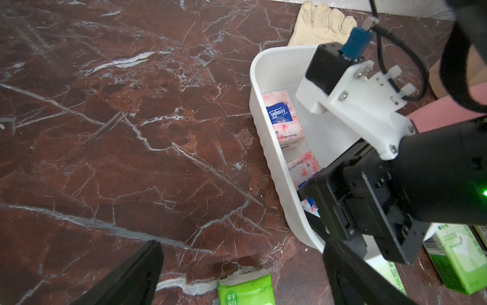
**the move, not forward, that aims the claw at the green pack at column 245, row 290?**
right 0.2 cm and down 8.5 cm

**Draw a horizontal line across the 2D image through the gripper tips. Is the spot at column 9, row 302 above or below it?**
below

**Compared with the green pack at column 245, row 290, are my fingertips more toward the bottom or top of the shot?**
top

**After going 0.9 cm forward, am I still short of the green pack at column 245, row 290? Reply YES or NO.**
YES

